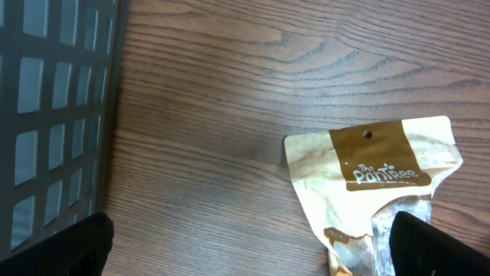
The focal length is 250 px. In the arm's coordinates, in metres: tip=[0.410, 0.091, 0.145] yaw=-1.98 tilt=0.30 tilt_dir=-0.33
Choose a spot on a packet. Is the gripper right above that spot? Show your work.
Packet: pixel (370, 169)
Going straight down, the gripper lands at: (249, 149)
Error right in the picture ≈ 0.105 m
Error up in the picture ≈ -0.010 m
Picture right, in the arm's axes = (cos(yaw), sin(yaw)) = (cos(-1.98), sin(-1.98)) = (-0.398, -0.917)
Picture up, in the arm's axes = (-sin(yaw), cos(yaw)) = (0.917, -0.398)
Move = error right · picture right + error up · picture up = 0.105 · (-0.398, -0.917) + (-0.010) · (0.917, -0.398) = (-0.051, -0.092) m
New position = tip + move = (0.410, 0.091) + (-0.051, -0.092) = (0.359, -0.001) m
Distance to move = √((-0.051)² + (-0.092)²) = 0.105 m
Lined up (within 0.02 m)? 0.105 ≥ 0.02, so no
